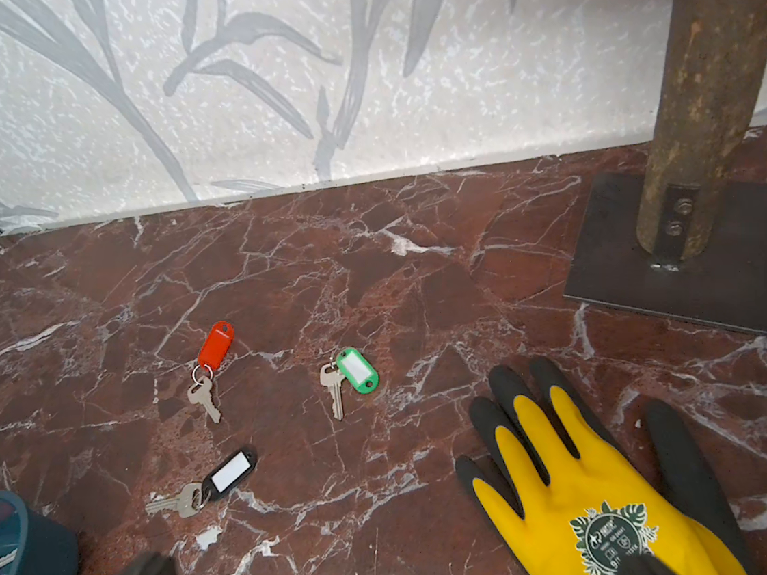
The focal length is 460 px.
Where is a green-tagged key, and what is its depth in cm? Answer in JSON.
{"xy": [351, 363], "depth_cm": 40.5}
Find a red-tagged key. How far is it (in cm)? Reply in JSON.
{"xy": [214, 349], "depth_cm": 44.8}
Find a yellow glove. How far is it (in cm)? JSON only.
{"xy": [584, 514], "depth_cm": 27.2}
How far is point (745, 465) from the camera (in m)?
0.289
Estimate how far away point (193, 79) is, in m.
0.519
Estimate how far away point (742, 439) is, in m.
0.297
